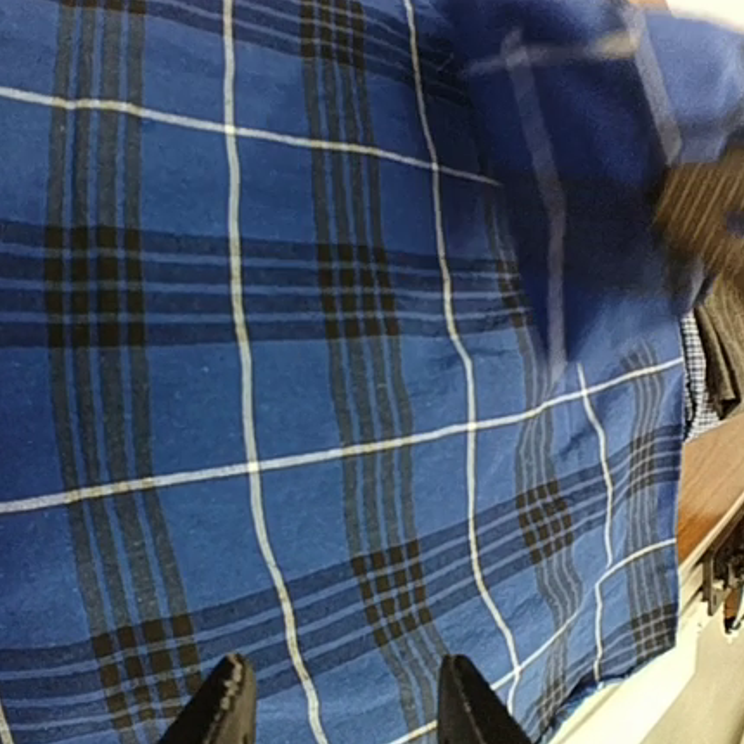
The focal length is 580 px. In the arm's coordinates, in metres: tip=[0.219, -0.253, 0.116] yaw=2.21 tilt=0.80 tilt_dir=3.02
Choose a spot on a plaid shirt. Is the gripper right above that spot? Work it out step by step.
Plaid shirt: pixel (161, 381)
Going straight down, the gripper lands at: (165, 575)
Offset right in the image: about -0.001 m
Offset up in the image: about 0.063 m
Image right, in the arm's axes = (cos(yaw), sin(yaw)) = (cos(2.21), sin(2.21)) = (-0.597, 0.803)
Image up, in the arm's axes = (-sin(yaw), cos(yaw)) = (-0.803, -0.597)
Move = offset right * image right + offset up * image up = -0.001 * (-0.597, 0.803) + 0.063 * (-0.803, -0.597) = (-0.050, -0.038) m
New position = tip + move = (0.219, -0.253) + (-0.050, -0.038) = (0.169, -0.291) m
Length of the move = sqrt((-0.050)^2 + (-0.038)^2) = 0.063 m
Lined up (within 0.02 m)? 0.063 >= 0.02, so no
